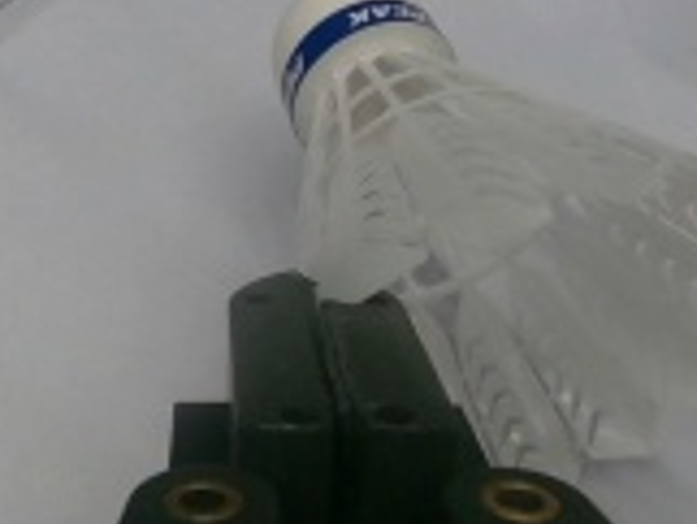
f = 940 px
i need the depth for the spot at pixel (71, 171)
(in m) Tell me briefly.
The depth is 0.169 meters.
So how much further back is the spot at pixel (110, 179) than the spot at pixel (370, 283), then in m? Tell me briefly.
By about 0.051 meters.
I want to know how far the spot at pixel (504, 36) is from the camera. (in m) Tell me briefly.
About 0.181 meters.
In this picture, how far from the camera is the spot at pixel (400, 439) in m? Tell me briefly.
0.079 meters or so.
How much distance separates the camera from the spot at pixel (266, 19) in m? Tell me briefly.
It's 0.186 meters away.
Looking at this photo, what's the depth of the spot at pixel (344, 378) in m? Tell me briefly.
I'd say 0.089 meters.
